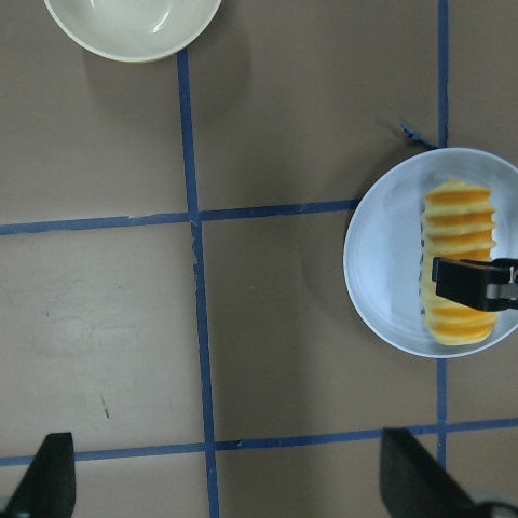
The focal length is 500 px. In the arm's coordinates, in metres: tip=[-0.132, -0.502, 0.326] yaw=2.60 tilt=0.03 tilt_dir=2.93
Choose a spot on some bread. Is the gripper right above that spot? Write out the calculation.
Bread: at (457, 215)
Going straight down, the gripper lands at: (192, 284)
Offset right in the image ≈ 0.236 m
Offset up in the image ≈ 0.064 m
Image right, in the arm's axes = (cos(yaw), sin(yaw)) = (cos(2.60), sin(2.60)) = (-0.857, 0.516)
Image up, in the arm's axes = (-sin(yaw), cos(yaw)) = (-0.516, -0.857)
Move = offset right · image right + offset up · image up = 0.236 · (-0.857, 0.516) + 0.064 · (-0.516, -0.857) = (-0.235, 0.067) m
Goal = tip + move = (-0.132, -0.502) + (-0.235, 0.067) = (-0.367, -0.435) m
Distance to move = √((-0.235)² + 0.067²) = 0.244 m
Lined up (within 0.02 m)? 0.244 ≥ 0.02, so no
